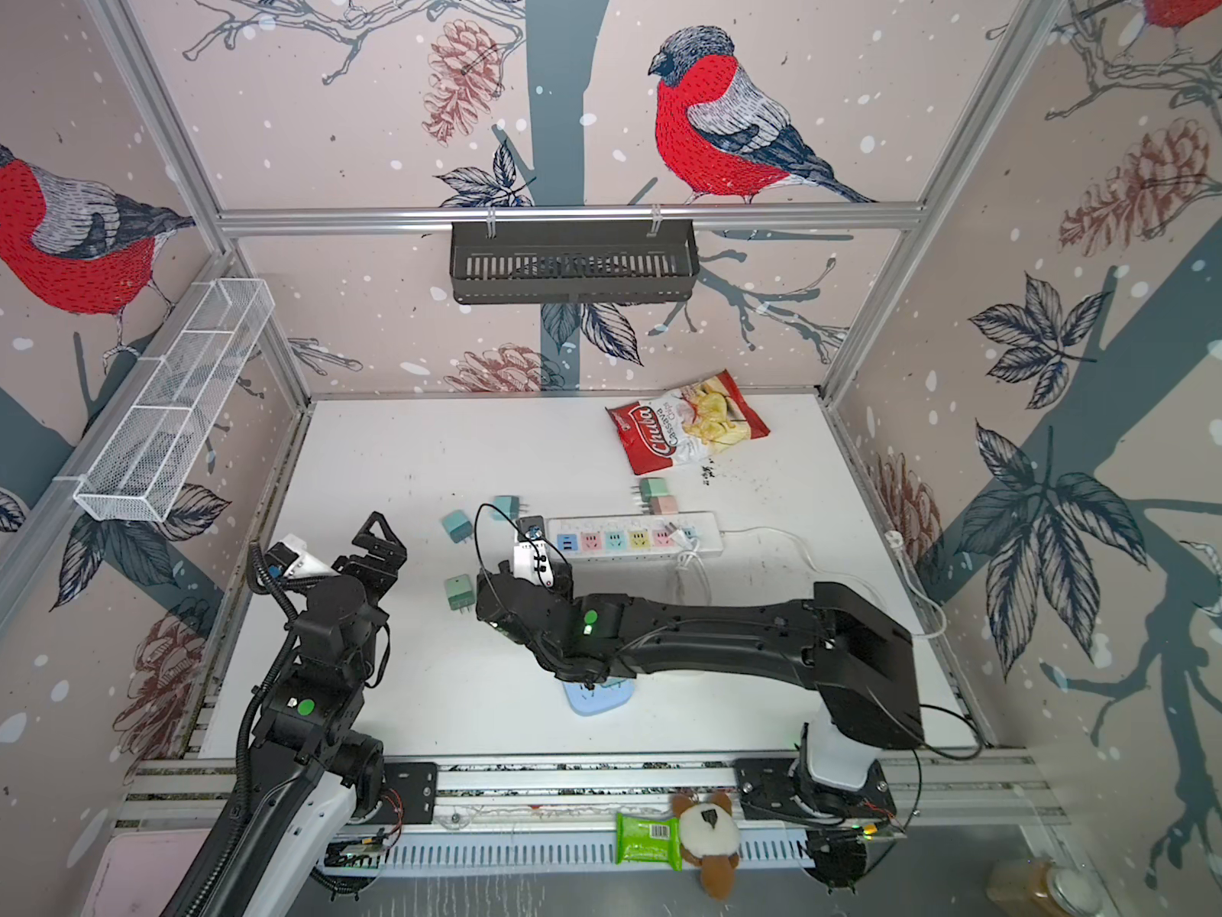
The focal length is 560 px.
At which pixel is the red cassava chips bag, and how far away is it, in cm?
(691, 422), 110.5 cm
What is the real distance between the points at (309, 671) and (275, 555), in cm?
13.8
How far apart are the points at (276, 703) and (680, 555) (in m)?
0.643
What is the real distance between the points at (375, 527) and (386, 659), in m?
0.166
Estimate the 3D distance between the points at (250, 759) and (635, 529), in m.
0.656
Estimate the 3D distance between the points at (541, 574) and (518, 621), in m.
0.119
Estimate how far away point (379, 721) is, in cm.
81.6
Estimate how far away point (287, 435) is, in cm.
123.7
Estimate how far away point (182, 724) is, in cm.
86.2
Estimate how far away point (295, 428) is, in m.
1.255
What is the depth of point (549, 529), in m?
0.985
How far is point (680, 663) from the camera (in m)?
0.516
